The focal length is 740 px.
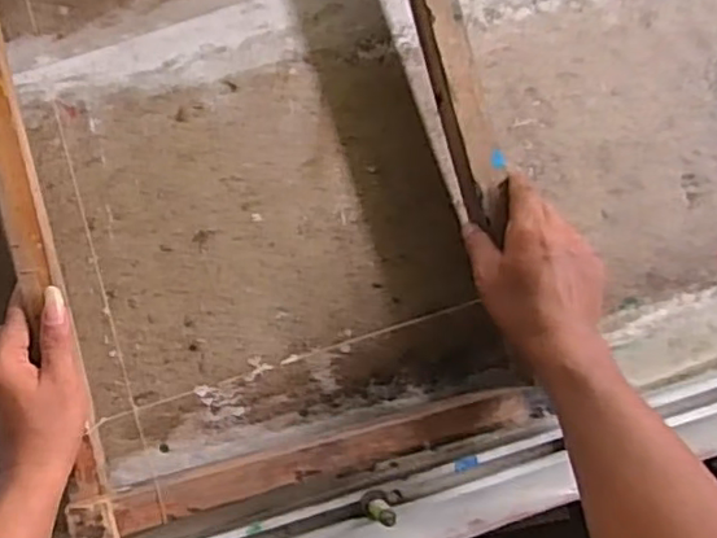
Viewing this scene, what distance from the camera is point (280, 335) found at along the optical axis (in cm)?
63.0

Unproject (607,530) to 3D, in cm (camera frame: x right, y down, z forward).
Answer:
(14.6, 15.7, 47.2)

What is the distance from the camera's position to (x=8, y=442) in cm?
49.9

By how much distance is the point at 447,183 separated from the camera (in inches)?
26.05

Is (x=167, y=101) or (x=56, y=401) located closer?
(x=56, y=401)

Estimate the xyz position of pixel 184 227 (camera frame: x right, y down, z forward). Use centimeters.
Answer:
(-15.0, -3.6, 62.4)

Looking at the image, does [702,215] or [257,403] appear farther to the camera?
[702,215]

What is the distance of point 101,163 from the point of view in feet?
2.011

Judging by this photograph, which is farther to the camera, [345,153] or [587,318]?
[345,153]

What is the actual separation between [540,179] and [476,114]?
102 millimetres

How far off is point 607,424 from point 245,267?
302 millimetres

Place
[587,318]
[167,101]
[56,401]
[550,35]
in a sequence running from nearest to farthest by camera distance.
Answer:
[56,401], [587,318], [167,101], [550,35]

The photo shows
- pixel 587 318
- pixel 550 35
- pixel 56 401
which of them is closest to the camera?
pixel 56 401

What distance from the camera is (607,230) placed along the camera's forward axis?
688mm

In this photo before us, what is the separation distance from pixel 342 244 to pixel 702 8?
391mm

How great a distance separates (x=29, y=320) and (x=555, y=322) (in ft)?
1.271

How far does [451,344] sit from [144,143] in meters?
0.316

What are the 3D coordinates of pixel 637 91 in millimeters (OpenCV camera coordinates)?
(246, -160, 701)

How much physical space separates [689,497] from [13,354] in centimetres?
45.1

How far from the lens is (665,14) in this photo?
0.709 m

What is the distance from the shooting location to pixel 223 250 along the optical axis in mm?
627

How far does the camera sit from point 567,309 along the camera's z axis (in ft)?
1.827

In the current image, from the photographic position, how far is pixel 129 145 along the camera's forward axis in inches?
24.42
